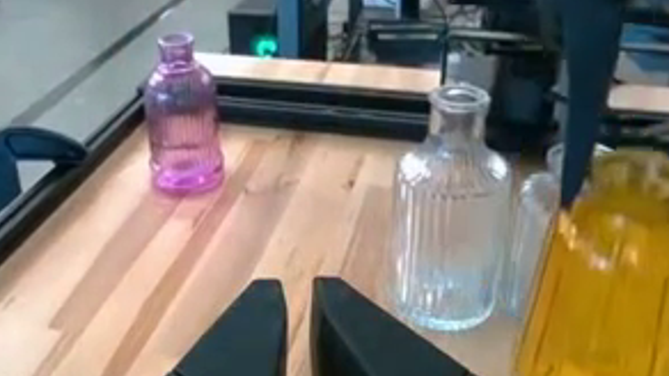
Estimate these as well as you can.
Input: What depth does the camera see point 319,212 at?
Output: 60.7 centimeters
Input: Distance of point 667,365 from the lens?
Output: 30.3 centimeters
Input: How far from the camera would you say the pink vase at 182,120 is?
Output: 60.6 centimeters
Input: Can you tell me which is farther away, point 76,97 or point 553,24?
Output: point 76,97
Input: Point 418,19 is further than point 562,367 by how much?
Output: 259.8 centimeters
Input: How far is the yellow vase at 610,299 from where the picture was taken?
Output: 29.4 centimeters
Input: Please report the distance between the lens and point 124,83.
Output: 329.7 centimeters
